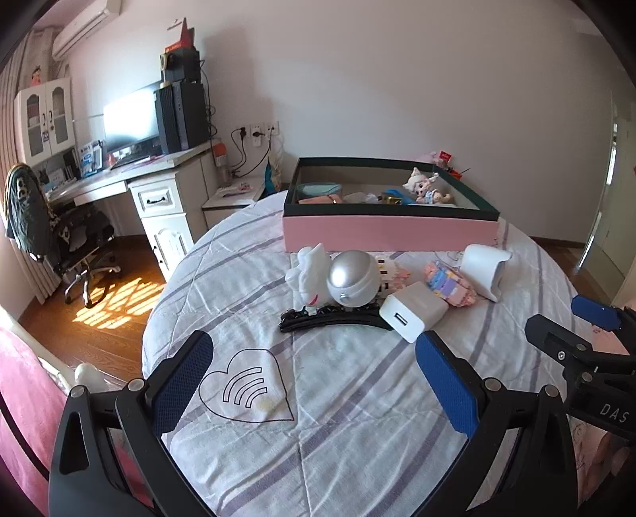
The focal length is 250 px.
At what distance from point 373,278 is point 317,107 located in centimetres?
133.4

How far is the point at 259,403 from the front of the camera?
138 millimetres

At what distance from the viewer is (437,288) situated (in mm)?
192

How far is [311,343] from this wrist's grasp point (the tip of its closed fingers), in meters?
0.06

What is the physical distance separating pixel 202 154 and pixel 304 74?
71.5cm

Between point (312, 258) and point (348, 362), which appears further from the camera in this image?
point (312, 258)

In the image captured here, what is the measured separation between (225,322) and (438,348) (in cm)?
16.6

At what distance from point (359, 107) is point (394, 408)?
4.704ft

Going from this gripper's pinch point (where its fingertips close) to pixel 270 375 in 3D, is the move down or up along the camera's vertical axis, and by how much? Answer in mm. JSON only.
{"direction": "down", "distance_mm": 44}

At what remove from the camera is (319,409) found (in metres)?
0.14

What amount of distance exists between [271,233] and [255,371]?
19.6 cm

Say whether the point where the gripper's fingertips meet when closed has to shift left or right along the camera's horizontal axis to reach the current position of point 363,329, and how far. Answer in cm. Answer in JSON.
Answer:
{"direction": "right", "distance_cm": 4.2}

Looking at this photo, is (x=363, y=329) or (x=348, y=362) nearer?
(x=348, y=362)

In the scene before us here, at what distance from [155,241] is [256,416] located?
1244 mm

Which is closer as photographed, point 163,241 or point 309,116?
point 163,241

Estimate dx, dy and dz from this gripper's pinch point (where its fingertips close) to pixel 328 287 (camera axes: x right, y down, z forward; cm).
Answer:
(1.2, -1.5, 5.3)

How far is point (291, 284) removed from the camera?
190 millimetres

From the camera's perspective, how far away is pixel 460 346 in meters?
0.17

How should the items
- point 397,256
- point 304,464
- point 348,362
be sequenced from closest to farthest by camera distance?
point 304,464 → point 348,362 → point 397,256

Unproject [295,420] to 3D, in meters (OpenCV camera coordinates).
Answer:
(-0.010, 0.098, 0.129)

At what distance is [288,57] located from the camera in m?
1.00

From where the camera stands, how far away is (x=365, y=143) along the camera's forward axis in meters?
1.29

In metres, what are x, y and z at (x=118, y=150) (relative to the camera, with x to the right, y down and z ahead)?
(-1.273, -0.735, 1.105)

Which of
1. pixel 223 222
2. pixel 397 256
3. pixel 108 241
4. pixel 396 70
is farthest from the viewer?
pixel 108 241

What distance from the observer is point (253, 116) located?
47.42 inches

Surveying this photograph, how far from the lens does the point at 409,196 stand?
1.359 ft

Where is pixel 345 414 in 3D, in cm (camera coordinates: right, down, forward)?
(2.1, 9.6, 13.1)
